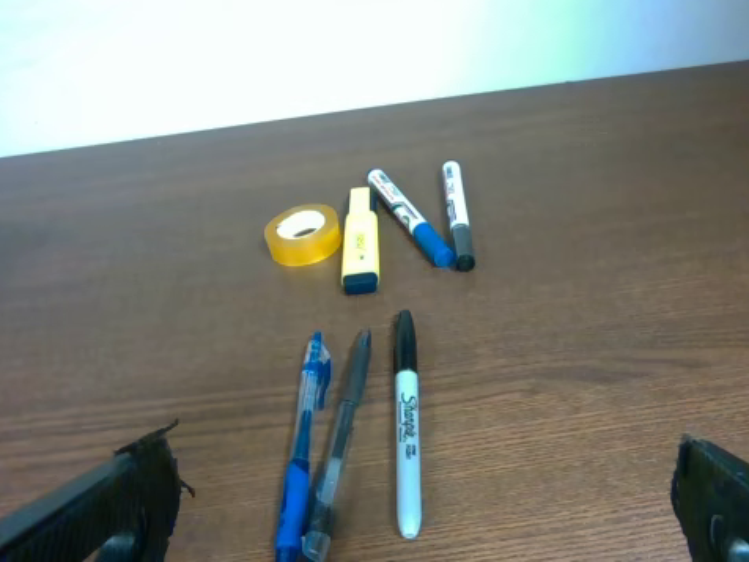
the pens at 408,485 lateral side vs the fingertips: left
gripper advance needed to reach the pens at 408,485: 10 cm
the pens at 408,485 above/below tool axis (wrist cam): down by 11 cm
